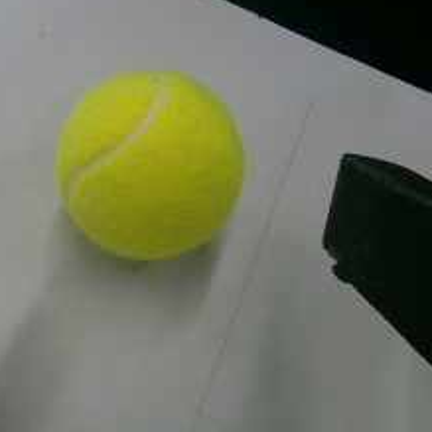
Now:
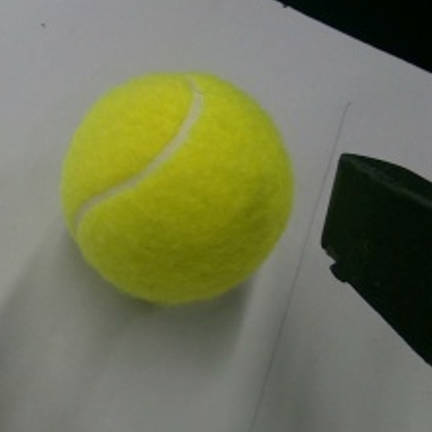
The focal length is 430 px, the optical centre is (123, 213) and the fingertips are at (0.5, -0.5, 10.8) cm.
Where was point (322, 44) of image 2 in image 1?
[292, 50]
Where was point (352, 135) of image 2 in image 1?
[315, 129]
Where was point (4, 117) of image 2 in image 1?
[8, 113]
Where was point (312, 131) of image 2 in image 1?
[279, 125]
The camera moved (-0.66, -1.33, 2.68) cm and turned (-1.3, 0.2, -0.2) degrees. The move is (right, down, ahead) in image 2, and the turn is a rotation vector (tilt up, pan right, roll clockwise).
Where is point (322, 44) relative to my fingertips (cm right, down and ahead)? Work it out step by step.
In image 1: (292, 50)
Lens distortion: small
Without the rotation = (292, 50) rotated by (1.3, -0.2, 0.2) degrees = (292, 40)
Shift in x = 292 - 322 = -30 px
Pixels from centre = 292 - 123 = 169 px
Depth = (focal length * move right - pixels from centre * move ahead) / shift = (430 * (-0.66) - 169 * 2.68) / (-30) = (-283.8 - 452.92) / (-30) = -736.72 / (-30) = 24.6 cm
Right of the camera: about 11.5 cm
Down from the camera: about -9.8 cm
Offset = (right, down, depth) - fingertips = (11.5, -9.8, 24.6) - (0.5, -0.5, 10.8) = (11.0, -9.3, 13.8) cm
Is that point where the fingertips would close? no
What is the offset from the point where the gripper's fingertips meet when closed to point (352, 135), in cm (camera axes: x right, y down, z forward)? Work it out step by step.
In image 1: (315, 129)
Lens distortion: small
Without the rotation = (315, 129) rotated by (1.3, -0.2, 0.2) degrees = (314, 120)
Shift in x = 314 - 352 = -38 px
Pixels from centre = 314 - 123 = 191 px
Depth = (focal length * move right - pixels from centre * move ahead) / shift = (430 * (-0.66) - 191 * 2.68) / (-38) = (-283.8 - 511.88) / (-38) = -795.68 / (-38) = 20.9 cm
Right of the camera = (x - centre x) * depth / focal length = (352 - 123) * 20.9 / 430 = 11.1 cm
Down from the camera = (y - centre y) * depth / focal length = (135 - 213) * 20.9 / 430 = -3.8 cm
Offset = (right, down, depth) - fingertips = (11.1, -3.8, 20.9) - (0.5, -0.5, 10.8) = (10.6, -3.3, 10.1) cm
Is that point where the fingertips would close? no
